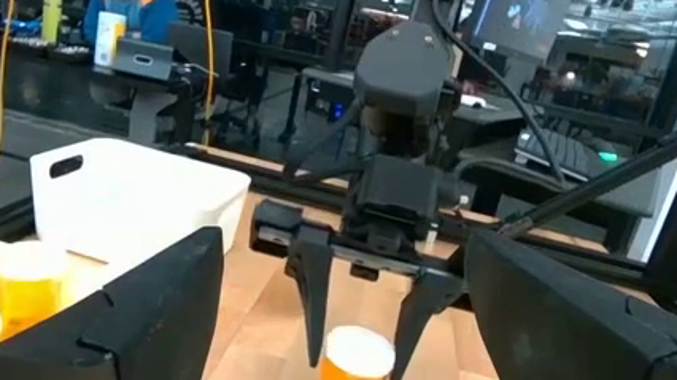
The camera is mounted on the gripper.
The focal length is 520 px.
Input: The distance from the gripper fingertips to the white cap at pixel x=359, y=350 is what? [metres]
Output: 0.252m
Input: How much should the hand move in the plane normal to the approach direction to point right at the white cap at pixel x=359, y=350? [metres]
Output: right: 0.029m, down: 0.174m
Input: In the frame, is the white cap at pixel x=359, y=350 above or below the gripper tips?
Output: below
